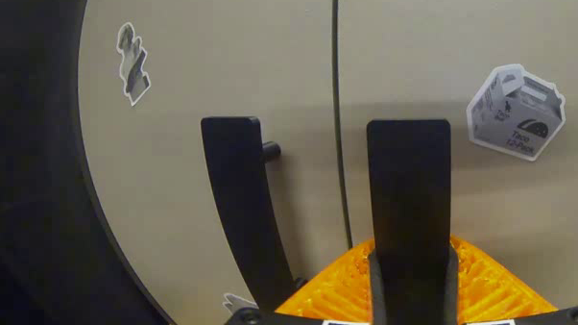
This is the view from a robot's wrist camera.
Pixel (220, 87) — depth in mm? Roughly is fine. Roughly 194 mm from the viewpoint.
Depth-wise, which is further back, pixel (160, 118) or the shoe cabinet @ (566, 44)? pixel (160, 118)
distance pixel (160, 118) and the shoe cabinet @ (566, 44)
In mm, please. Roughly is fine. Approximately 277 mm.
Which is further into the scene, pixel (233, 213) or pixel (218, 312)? Looks like pixel (218, 312).
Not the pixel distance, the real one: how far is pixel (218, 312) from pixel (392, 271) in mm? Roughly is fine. I get 242 mm.
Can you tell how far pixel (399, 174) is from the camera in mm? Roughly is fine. Approximately 108 mm.
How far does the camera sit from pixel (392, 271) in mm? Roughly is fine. Approximately 119 mm.
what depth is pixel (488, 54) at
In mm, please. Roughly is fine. 124 mm or so.
